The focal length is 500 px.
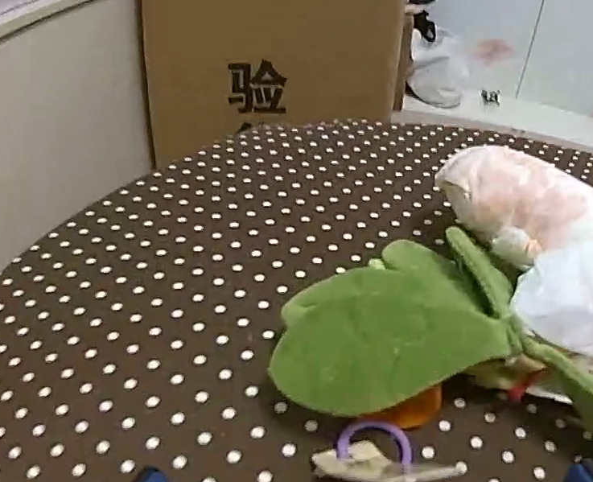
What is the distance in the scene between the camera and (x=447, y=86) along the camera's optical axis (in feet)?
4.094

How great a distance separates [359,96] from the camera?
0.838 meters

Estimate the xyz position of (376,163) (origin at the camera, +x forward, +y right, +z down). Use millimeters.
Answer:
(295, 47, -47)

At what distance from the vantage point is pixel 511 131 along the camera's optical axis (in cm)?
120.6

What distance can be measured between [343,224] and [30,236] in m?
0.575

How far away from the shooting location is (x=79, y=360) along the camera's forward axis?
0.565ft

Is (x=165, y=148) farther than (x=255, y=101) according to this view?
Yes

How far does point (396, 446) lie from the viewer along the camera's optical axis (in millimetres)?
143

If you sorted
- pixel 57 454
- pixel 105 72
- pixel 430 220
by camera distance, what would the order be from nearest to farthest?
pixel 57 454, pixel 430 220, pixel 105 72

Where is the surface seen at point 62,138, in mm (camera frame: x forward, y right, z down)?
(692, -360, -168)

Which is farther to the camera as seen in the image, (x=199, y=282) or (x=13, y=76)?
(x=13, y=76)

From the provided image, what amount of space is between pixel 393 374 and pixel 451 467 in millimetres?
39

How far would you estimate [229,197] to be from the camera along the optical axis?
0.856 feet

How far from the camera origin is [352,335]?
0.138 meters

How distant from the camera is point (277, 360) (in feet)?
0.462

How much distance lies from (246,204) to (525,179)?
13.6cm

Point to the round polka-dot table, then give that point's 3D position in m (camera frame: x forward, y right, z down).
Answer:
(137,309), at (0.194, -0.066, 0.026)

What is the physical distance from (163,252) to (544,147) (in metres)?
0.280
